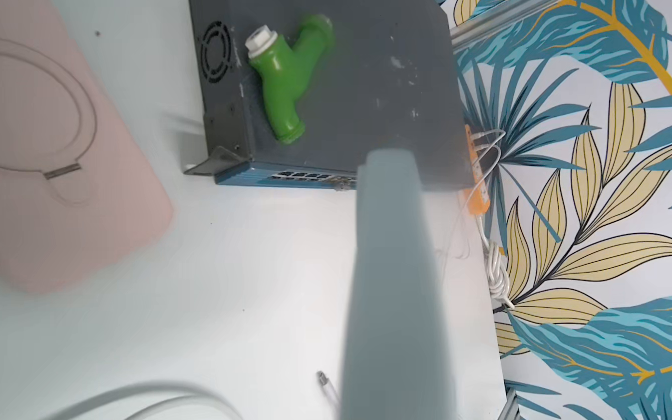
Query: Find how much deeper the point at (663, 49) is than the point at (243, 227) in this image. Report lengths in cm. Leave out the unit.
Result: 24.0
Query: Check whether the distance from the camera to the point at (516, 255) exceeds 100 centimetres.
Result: no
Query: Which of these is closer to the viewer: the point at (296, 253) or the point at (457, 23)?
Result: point at (296, 253)
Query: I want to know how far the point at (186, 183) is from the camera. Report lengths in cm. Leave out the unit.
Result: 23.7
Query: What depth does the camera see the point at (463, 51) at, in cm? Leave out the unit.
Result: 73.5
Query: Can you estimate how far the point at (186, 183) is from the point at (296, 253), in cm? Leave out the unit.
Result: 9.8
